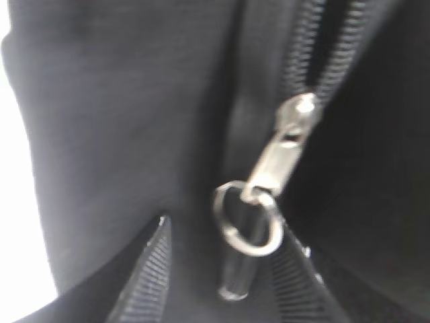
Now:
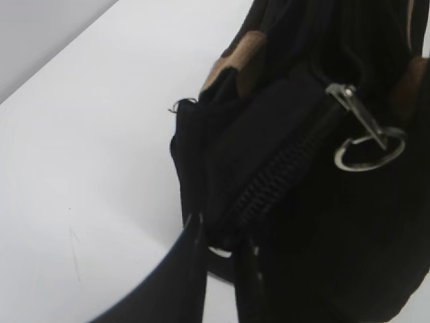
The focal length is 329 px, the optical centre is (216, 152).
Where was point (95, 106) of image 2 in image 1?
out of view
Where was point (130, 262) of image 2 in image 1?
out of view
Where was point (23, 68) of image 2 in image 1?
out of view
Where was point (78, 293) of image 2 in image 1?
out of view
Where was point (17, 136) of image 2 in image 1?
out of view
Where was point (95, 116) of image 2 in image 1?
out of view
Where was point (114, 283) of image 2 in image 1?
out of view
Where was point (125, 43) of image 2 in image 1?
out of view
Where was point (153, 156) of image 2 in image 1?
out of view
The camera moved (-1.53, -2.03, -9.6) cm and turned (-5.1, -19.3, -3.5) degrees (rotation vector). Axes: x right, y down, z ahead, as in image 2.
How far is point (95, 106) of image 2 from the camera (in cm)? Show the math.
In image 1: out of view, so can't triangulate
Depth ~ 38.0 cm
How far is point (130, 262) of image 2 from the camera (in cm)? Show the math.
In image 1: out of view, so can't triangulate
Depth ~ 28.4 cm
